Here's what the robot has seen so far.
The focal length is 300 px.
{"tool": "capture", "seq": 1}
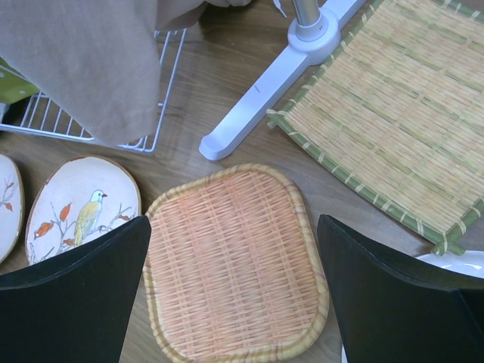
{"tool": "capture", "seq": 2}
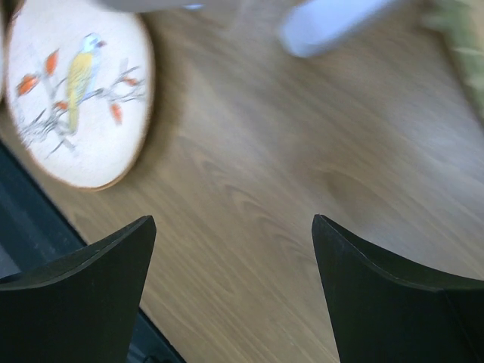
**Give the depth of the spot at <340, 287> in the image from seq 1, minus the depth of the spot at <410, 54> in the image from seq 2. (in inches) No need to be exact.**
-3

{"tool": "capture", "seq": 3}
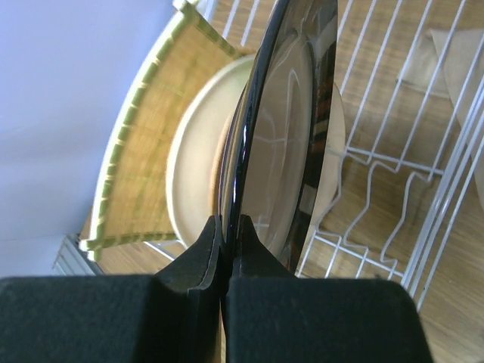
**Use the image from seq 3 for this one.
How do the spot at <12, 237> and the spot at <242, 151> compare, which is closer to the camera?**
spot at <242, 151>

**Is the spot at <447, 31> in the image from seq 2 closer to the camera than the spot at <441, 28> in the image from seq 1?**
Yes

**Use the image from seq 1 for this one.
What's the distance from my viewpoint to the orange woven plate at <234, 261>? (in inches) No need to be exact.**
13

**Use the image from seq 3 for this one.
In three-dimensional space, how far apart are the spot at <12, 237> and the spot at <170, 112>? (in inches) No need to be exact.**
21

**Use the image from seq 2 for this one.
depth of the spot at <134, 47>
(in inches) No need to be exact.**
10

